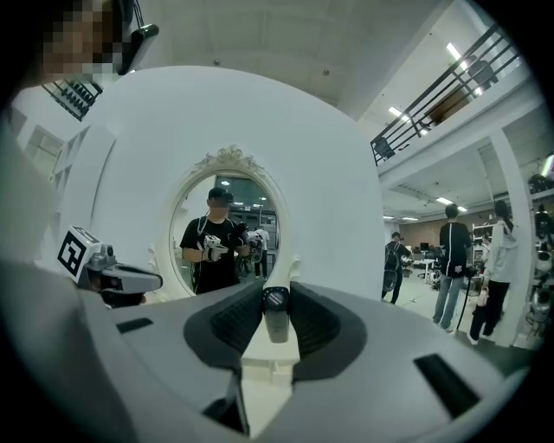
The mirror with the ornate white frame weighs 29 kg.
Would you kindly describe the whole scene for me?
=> This is a wide fisheye view from a gripper in a bright indoor room with white walls and an upper level with railings. An ornate white-framed mirror ahead reflects a person in dark clothes, and several people stand in the work area to the right. Part of another gripper-like device with a black-and-white marker is on the left.
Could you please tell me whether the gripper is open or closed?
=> The gripper looks open, with a visible gap between its two dark jaws.
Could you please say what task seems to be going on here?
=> Someone seems to be using hand-held grippers in front of a mirror, possibly to record a demonstration.
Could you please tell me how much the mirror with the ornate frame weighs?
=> It weighs 29 kg.
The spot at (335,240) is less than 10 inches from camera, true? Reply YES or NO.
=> NO
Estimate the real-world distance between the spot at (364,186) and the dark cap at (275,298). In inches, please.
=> My estimate is 30.3 inches.
